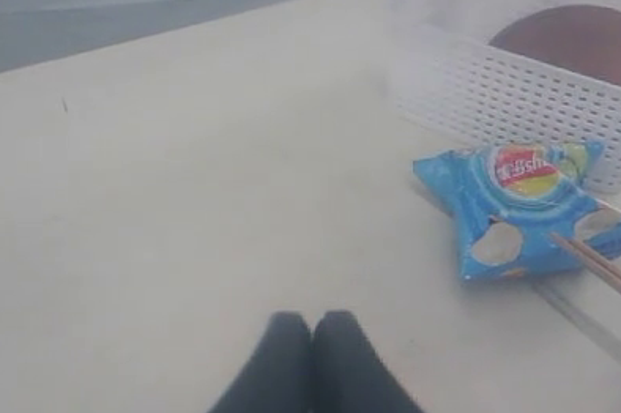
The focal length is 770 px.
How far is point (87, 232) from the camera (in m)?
0.516
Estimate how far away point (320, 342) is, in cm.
10.3
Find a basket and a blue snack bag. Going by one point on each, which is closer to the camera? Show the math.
Basket: pixel (472, 92), depth ≈ 57.4 cm
Blue snack bag: pixel (514, 194), depth ≈ 48.5 cm
Compare the depths: 48.5 < 57.4
Closer: blue snack bag
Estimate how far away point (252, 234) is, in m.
0.523
